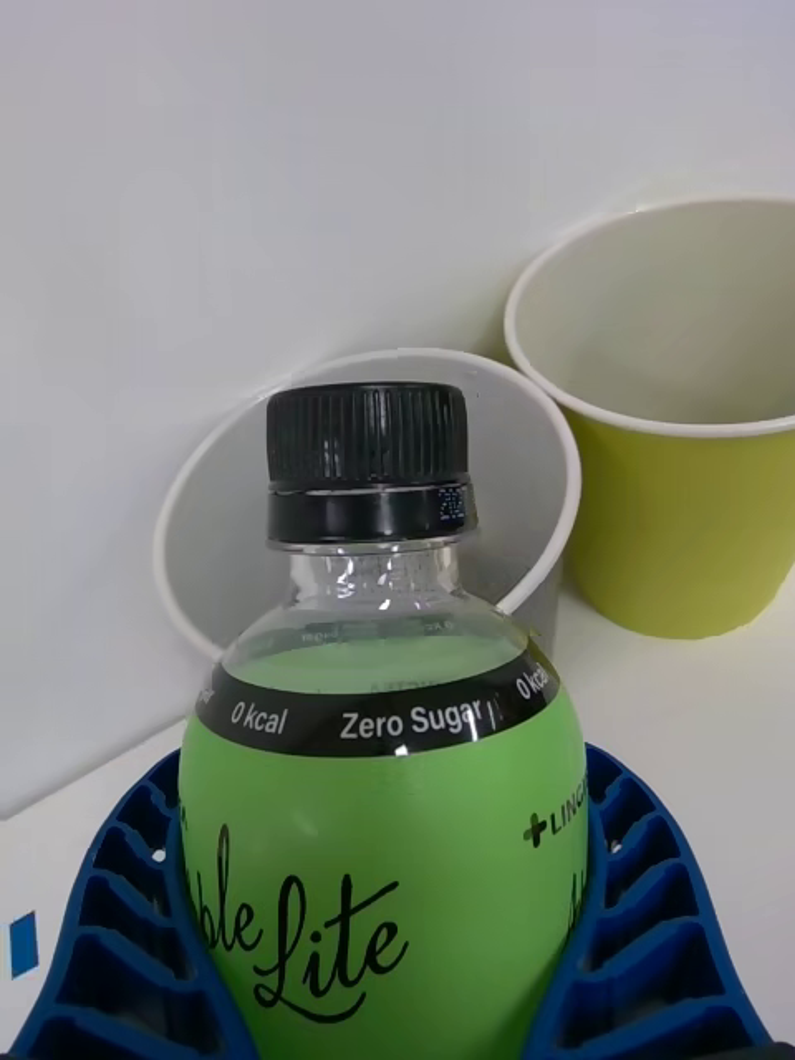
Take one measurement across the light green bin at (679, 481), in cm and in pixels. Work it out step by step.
True size ≈ 28.3 cm
Edges: (649, 207), (649, 635)
Size in pixels = 635 - 207 = 428 px
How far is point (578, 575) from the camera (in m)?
0.477
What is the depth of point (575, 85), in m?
0.347
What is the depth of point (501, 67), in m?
0.324
